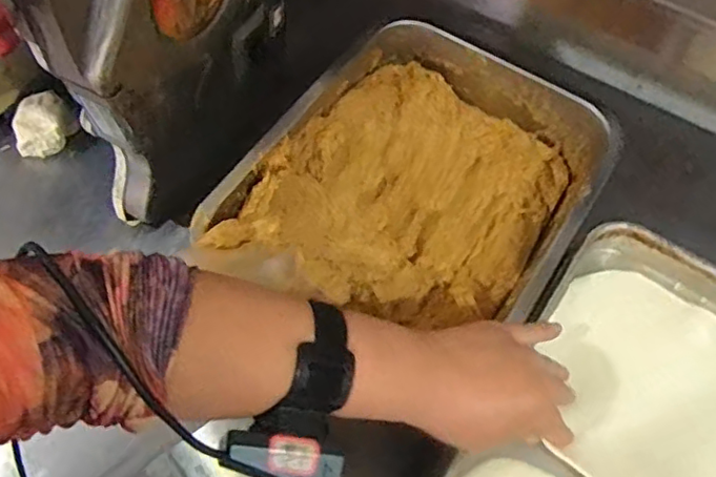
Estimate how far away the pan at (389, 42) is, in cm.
56.2
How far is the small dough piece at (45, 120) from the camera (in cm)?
70.3
